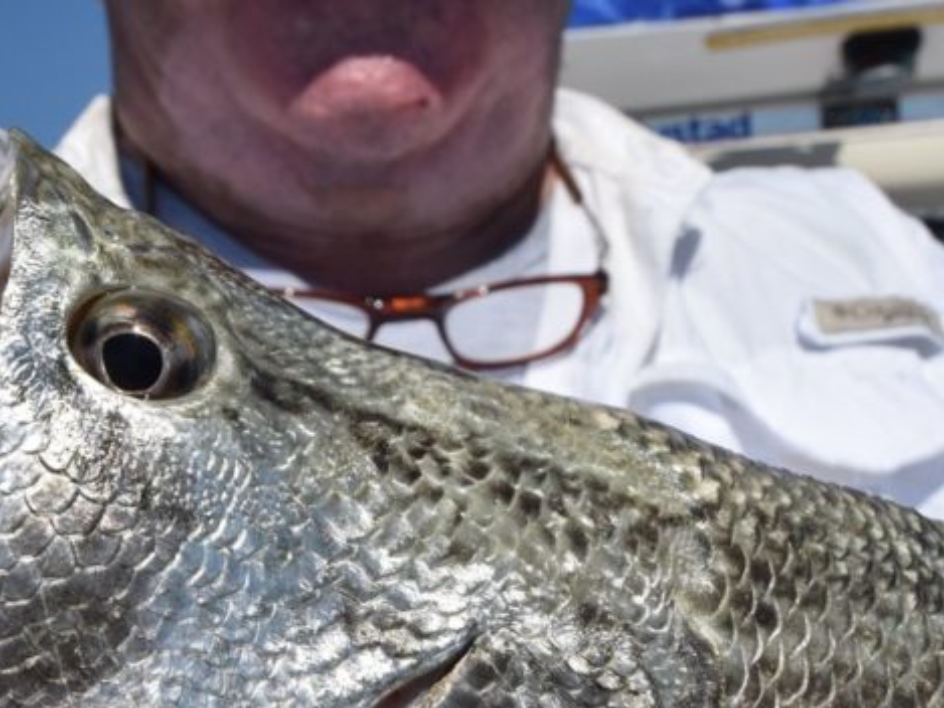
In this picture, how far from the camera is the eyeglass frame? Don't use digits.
seventy-three centimetres
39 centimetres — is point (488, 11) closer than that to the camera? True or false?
false
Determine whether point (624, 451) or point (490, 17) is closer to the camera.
point (624, 451)
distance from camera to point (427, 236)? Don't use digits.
seventy-three centimetres
